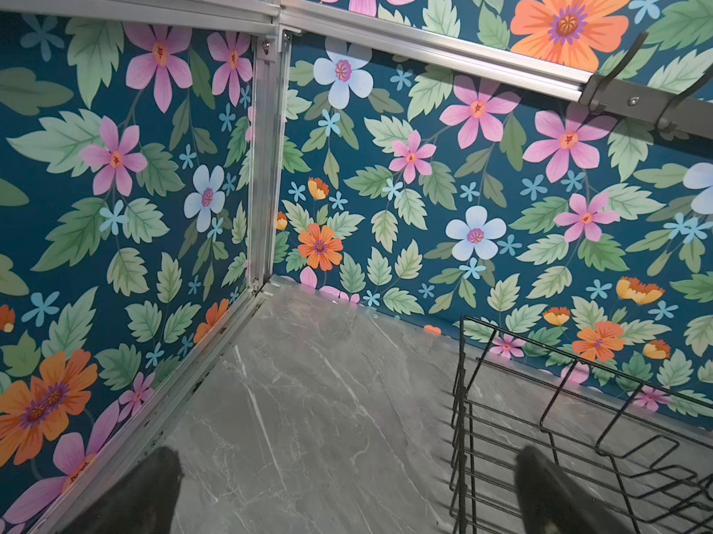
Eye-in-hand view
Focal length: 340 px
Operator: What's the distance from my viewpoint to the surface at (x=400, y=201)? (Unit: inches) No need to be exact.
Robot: 22 in
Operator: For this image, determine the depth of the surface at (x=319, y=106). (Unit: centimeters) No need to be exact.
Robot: 51 cm
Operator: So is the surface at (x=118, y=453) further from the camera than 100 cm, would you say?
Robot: no
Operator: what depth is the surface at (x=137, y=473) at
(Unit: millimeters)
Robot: 75 mm
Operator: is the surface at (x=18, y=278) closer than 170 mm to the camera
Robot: no
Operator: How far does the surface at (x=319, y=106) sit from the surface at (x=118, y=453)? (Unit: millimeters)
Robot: 501 mm
